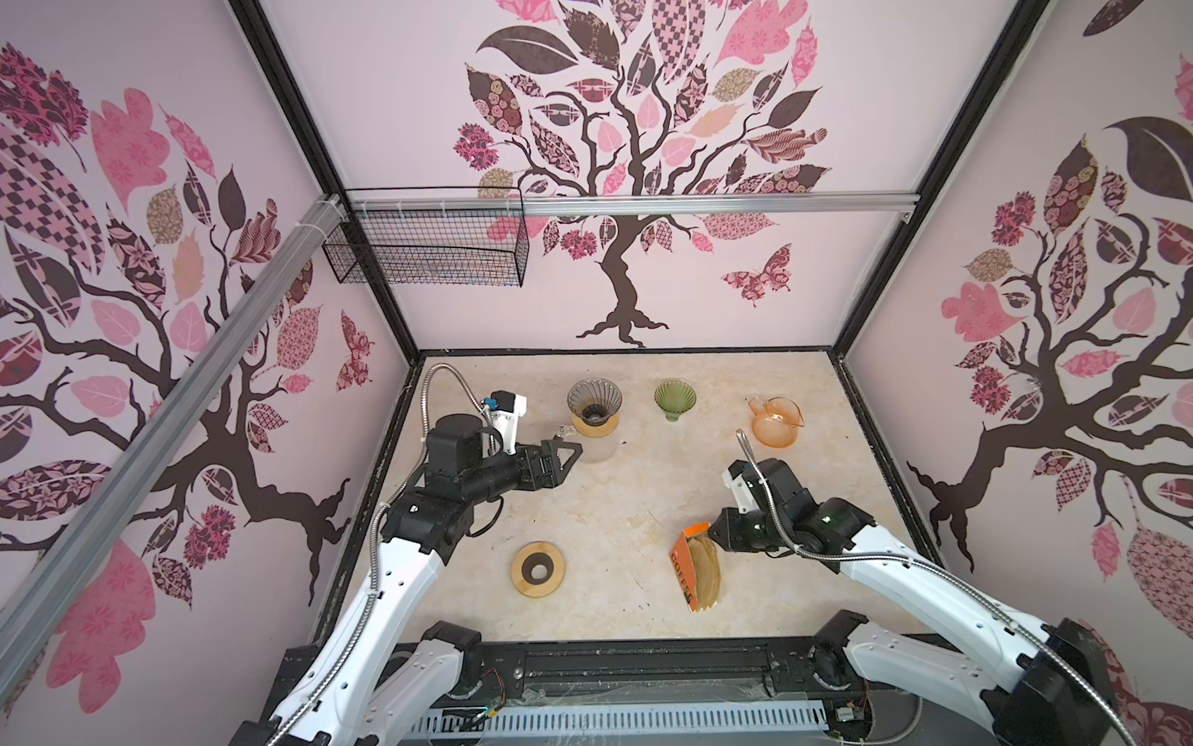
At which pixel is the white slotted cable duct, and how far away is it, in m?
(803, 713), 0.723 m
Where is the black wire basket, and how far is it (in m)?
(480, 237), 0.962 m
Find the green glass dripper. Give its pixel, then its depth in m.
(675, 396), 1.075 m
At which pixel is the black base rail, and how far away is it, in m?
(573, 672), 0.762 m
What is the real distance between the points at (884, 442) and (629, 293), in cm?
72.9
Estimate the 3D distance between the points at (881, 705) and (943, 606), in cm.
40.0
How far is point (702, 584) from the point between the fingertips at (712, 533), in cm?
9.1
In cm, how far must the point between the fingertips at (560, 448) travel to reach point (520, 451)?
10.9
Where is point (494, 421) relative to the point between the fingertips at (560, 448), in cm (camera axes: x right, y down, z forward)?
-8.4, -4.9, -8.6
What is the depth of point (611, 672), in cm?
76.2
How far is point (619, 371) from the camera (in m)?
1.189
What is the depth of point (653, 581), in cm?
85.3
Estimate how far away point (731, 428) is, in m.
1.083
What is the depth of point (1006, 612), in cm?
44.6
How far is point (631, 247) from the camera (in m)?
1.053
